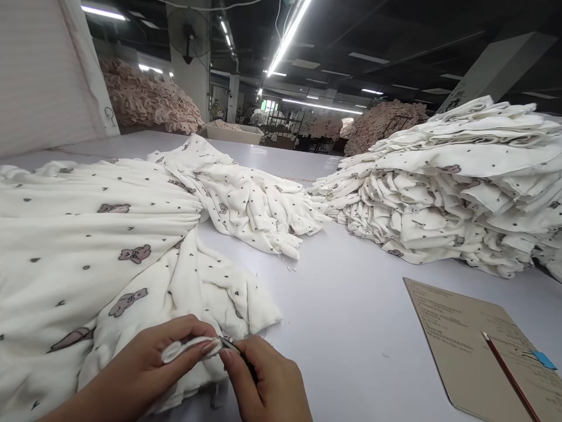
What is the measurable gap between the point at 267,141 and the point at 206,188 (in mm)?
5876

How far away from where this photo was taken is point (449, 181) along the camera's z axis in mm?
564

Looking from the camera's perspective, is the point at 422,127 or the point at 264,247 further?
the point at 422,127

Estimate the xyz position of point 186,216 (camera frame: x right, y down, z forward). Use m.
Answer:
(-0.241, 0.018, 0.441)

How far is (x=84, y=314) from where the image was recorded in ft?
0.78

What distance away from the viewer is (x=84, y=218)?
26.9 cm

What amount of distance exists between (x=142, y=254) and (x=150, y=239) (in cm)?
3.7

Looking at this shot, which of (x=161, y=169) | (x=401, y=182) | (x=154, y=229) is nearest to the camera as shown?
(x=154, y=229)

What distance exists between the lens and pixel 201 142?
25.45 inches

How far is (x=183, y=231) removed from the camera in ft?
1.40

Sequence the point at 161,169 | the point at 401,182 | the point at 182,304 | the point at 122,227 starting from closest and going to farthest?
the point at 182,304, the point at 122,227, the point at 161,169, the point at 401,182

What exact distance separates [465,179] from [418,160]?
0.13m

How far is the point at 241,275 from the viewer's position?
39.1cm

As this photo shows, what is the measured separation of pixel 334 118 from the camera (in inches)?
214.21

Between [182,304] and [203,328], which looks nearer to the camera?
[203,328]

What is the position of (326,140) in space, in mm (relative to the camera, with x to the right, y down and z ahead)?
(1380, -2882, 5776)

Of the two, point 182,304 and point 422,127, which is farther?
point 422,127

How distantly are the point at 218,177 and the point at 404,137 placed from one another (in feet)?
2.10

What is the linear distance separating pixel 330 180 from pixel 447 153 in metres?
0.38

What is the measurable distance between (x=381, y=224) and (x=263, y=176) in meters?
0.47

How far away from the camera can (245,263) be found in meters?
0.48

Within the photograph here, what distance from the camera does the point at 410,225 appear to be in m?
0.60

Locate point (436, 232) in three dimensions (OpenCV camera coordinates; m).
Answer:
(0.462, 0.086, 0.602)
